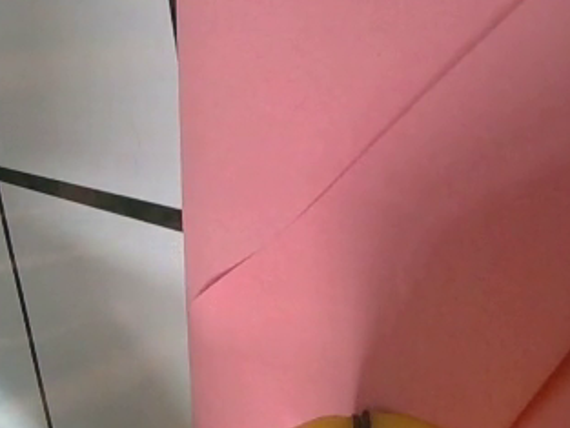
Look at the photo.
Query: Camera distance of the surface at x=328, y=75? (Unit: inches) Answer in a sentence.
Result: The distance between the lens and the surface at x=328, y=75 is 3.3 in.
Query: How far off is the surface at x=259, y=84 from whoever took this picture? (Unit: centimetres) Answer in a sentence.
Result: Along the camera's viewing axis, the surface at x=259, y=84 is 9.5 cm out.
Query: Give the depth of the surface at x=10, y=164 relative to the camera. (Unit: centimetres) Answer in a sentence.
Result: From the lens, the surface at x=10, y=164 is about 17.8 cm away.
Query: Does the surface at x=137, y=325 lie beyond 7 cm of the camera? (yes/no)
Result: Yes
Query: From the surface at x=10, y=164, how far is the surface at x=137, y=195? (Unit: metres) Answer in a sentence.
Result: In the real scene, the surface at x=10, y=164 and the surface at x=137, y=195 are separated by 0.062 m, point to point.
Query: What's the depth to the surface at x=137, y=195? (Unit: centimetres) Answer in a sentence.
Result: Along the camera's viewing axis, the surface at x=137, y=195 is 13.0 cm out.
